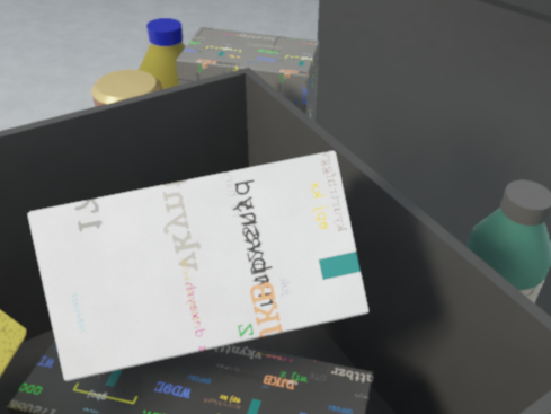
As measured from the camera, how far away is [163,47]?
537 millimetres

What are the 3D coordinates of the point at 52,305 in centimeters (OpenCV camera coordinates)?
(-9.4, 4.2, 26.1)

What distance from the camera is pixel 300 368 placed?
31.0cm

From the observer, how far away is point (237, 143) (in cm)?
45.2

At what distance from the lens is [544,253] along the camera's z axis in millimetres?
366

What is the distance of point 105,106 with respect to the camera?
38.3cm

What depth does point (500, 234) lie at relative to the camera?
366 millimetres

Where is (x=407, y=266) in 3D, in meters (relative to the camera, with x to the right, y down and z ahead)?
(0.074, 0.033, 0.325)

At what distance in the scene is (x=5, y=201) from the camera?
381 millimetres

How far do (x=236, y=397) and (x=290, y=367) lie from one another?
32 mm

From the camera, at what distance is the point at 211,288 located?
0.261 metres

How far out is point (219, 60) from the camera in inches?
18.08

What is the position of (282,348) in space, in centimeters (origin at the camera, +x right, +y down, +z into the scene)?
(0.6, 10.6, 44.3)
